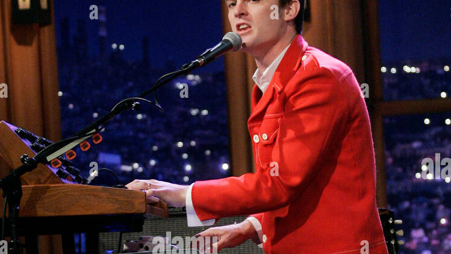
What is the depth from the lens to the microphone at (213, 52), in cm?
470.3
